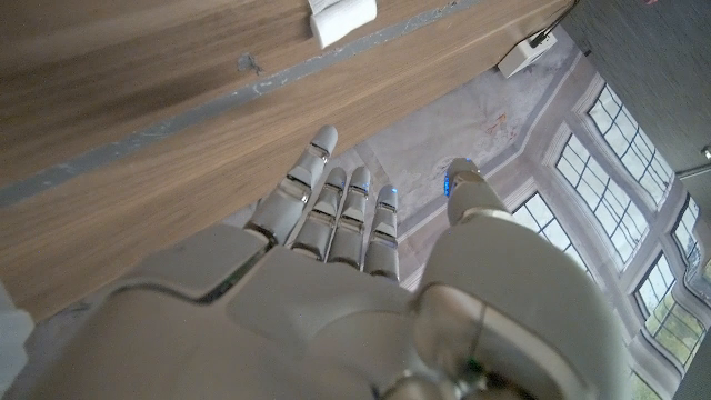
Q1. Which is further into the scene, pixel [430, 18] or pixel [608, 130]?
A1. Pixel [608, 130] sits farther back.

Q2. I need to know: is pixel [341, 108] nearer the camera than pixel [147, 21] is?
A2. No

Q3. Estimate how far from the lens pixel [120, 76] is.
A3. Looks like 145 mm.

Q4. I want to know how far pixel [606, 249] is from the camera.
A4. Estimated at 599 mm.

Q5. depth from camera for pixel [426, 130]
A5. Looks like 569 mm.

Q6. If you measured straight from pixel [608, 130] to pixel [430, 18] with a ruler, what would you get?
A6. The distance is about 769 mm.

